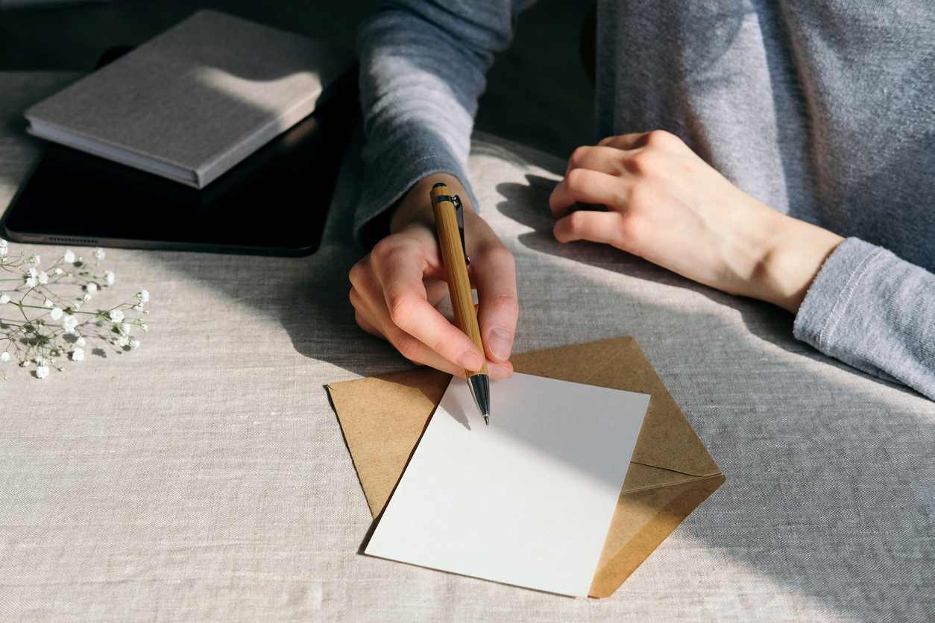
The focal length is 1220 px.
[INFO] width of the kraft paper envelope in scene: 11.0 cm
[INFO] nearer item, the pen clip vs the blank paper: the blank paper
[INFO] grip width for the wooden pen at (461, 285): 1.0 cm
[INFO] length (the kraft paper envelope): 17.4 cm
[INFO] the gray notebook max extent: 19.1 cm
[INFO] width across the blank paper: 10.4 cm
